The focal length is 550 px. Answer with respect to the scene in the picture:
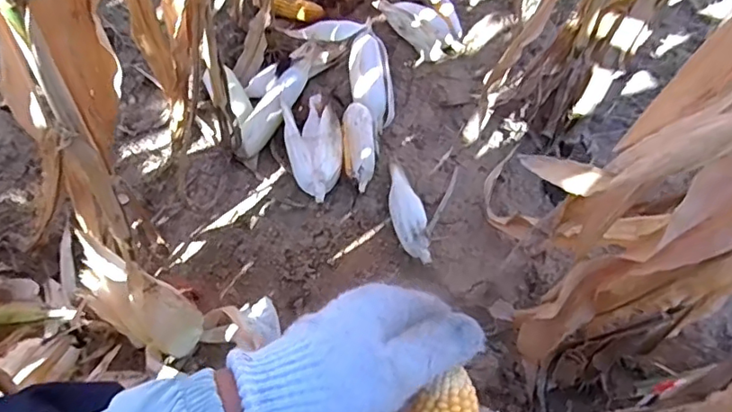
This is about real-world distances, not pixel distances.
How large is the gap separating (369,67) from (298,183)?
0.280m

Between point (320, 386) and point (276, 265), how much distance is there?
65.2 centimetres

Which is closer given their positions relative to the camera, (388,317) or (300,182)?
(388,317)

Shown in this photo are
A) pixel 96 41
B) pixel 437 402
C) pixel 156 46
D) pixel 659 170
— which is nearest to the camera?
pixel 437 402

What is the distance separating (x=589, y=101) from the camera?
3.322 feet

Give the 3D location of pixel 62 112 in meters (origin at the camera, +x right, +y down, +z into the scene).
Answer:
(-0.304, -0.093, 0.536)

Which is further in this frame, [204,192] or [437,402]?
[204,192]

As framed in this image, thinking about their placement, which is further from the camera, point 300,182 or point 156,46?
point 300,182

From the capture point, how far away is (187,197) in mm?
1000

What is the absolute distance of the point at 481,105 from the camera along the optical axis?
1.044 metres

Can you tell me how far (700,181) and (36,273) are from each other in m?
0.933

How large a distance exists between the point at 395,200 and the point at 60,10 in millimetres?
635

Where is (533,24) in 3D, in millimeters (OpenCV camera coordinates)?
(289, -314, 948)

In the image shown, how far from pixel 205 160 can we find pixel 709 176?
0.785 m

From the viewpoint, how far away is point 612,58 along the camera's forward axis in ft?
3.140

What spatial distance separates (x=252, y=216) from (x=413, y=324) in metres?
0.691

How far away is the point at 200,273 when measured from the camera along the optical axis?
91.5 centimetres

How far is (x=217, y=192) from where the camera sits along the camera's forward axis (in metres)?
1.028

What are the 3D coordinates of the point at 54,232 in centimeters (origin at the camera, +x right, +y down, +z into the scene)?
(-50.8, 4.3, 88.0)

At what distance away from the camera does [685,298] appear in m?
0.624

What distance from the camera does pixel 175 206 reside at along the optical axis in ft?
3.257

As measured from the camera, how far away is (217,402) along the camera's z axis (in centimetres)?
28.2

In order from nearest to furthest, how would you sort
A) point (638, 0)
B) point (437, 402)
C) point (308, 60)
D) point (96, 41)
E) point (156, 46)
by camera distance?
point (437, 402) < point (96, 41) < point (156, 46) < point (638, 0) < point (308, 60)
